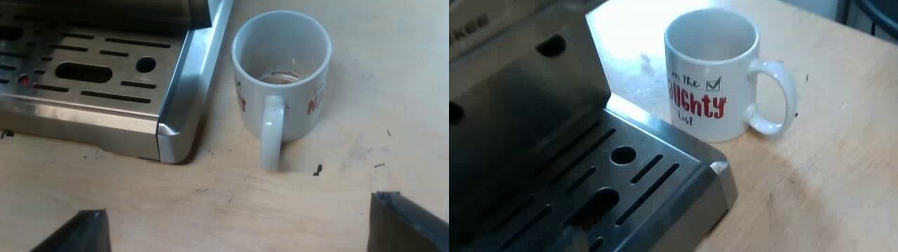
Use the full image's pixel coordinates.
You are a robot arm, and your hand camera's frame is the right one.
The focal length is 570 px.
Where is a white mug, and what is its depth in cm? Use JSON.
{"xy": [711, 75], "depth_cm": 45.9}
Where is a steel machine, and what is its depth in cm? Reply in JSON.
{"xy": [522, 109], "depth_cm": 40.1}
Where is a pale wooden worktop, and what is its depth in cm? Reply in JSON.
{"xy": [862, 203], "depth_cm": 47.7}
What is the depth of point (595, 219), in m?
0.39
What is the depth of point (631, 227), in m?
0.38
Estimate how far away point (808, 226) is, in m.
0.46
